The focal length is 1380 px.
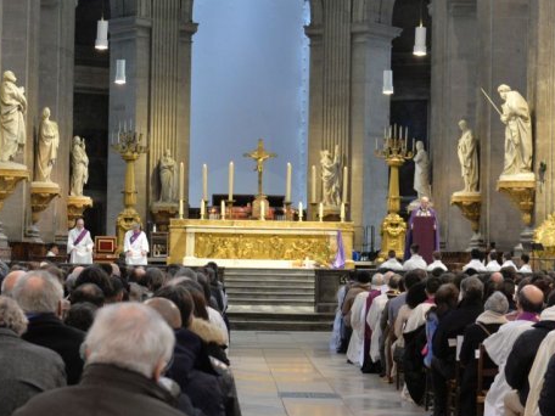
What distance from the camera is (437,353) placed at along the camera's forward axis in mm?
13467

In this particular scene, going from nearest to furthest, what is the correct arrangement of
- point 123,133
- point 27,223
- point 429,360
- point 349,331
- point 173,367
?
1. point 173,367
2. point 429,360
3. point 349,331
4. point 27,223
5. point 123,133

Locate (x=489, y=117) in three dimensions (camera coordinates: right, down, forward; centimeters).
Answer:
(463, -198, 3023)

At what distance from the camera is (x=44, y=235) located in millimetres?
32411

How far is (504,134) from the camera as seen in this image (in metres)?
28.2

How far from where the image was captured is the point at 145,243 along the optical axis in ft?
87.8

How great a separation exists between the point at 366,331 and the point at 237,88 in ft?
82.8

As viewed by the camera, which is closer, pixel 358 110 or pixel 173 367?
pixel 173 367

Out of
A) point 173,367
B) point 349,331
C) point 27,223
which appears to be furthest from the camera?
point 27,223

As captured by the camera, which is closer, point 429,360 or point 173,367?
point 173,367

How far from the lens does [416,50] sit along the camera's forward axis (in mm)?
39216

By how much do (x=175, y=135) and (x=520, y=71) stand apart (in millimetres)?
13783

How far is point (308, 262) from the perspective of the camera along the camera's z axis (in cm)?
3082

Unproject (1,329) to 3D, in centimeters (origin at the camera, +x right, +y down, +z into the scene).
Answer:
(-109, 48, 543)

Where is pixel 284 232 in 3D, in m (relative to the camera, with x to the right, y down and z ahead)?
(0.15, 0.57, 31.29)

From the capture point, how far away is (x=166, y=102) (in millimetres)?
40313

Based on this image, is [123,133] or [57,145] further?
[123,133]

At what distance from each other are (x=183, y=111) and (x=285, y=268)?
1158 centimetres

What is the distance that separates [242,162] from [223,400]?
38498 millimetres

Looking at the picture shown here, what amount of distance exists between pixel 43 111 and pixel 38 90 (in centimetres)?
98

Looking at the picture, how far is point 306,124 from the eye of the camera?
44.1 m

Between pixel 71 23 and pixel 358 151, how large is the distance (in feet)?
31.0

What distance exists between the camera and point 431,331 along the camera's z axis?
46.2 ft
